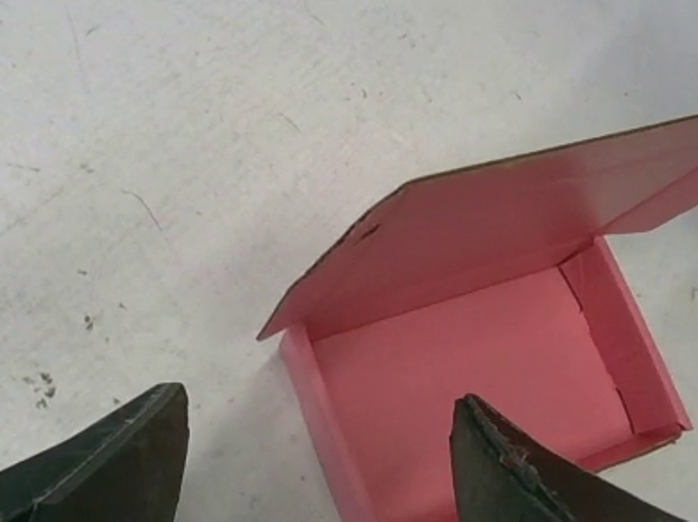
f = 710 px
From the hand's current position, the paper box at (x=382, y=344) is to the right.
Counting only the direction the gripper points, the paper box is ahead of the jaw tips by 7.8 cm.
